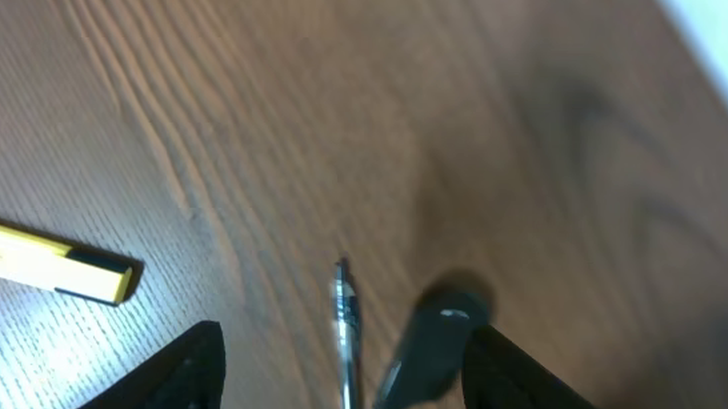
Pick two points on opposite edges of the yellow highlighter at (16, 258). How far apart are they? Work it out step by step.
Real span ~ 2.6 cm
Endpoints: (11, 279), (24, 232)
Span in pixels = sqrt((24 - 11)**2 + (279 - 232)**2) = 49 px
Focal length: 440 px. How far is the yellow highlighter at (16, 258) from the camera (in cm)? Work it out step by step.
Depth = focal length * real span / span in pixels = 440 * 2.6 / 49 = 23.3 cm
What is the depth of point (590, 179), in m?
0.282
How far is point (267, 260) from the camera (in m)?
0.255
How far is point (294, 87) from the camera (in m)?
0.266
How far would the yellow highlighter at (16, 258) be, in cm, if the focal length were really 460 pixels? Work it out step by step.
Depth = focal length * real span / span in pixels = 460 * 2.6 / 49 = 24.4 cm
